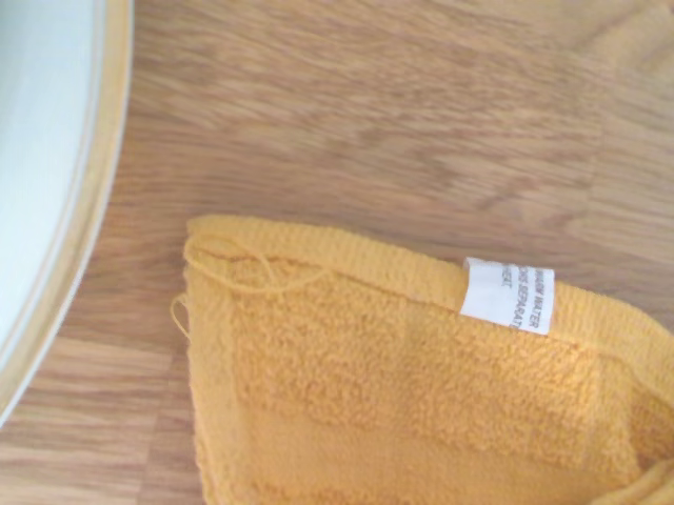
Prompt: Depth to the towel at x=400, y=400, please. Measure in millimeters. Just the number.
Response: 150

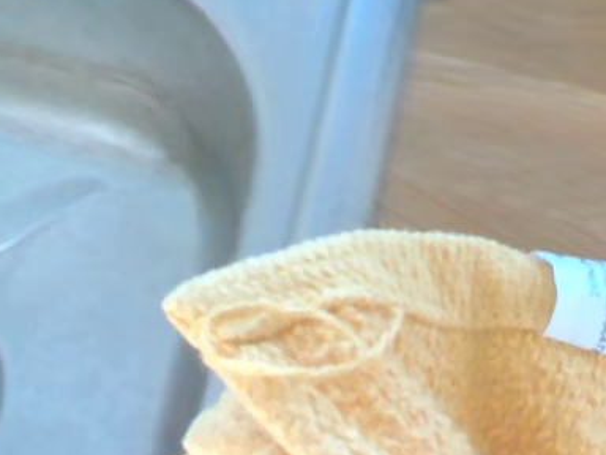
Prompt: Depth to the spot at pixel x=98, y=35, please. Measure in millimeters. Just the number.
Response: 362

